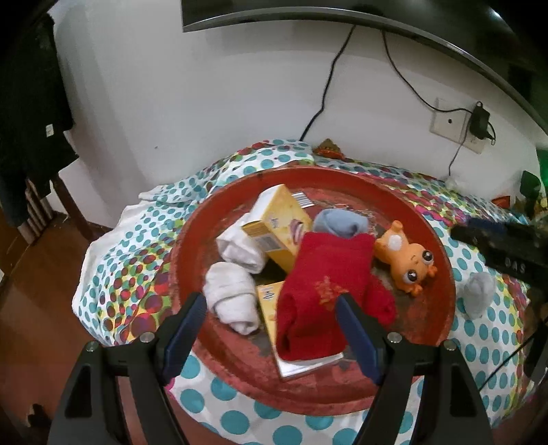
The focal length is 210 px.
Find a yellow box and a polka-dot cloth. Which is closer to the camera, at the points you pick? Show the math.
Yellow box: pixel (278, 223), depth: about 18.3 cm
Polka-dot cloth: pixel (214, 411), depth: about 12.9 cm
Compare the depths: 12.9 < 18.3
Closer to the camera: polka-dot cloth
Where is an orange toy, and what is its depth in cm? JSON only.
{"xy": [410, 262], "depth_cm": 18.7}
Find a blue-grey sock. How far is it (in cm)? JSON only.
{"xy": [341, 223], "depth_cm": 18.9}
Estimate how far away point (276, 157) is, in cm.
37.8
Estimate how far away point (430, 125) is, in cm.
31.0
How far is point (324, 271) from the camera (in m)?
0.137
